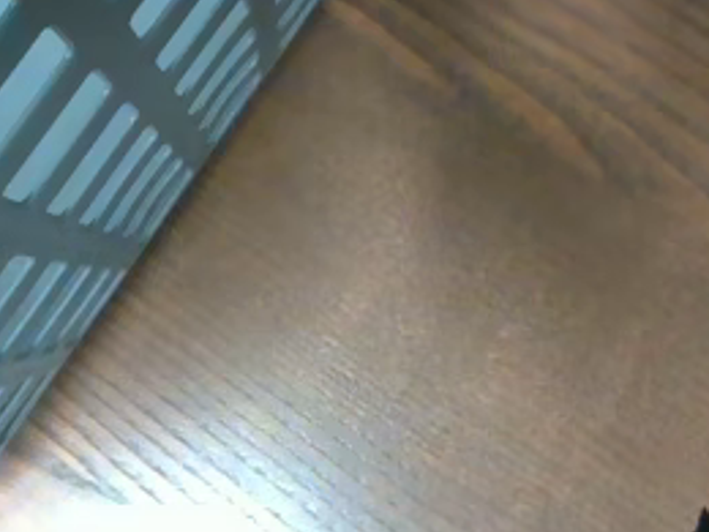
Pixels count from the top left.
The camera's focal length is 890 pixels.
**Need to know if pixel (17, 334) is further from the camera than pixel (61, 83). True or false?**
true

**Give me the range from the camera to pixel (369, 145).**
I'd say 31.6 cm.

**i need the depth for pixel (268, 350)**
The camera is 31.1 cm from pixel (268, 350).

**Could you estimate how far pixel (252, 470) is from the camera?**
It's roughly 30.7 cm from the lens.

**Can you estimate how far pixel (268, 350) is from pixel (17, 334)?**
10.9 cm

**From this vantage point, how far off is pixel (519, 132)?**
Approximately 31.4 cm.

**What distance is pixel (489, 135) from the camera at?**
I'd estimate 31.4 cm.

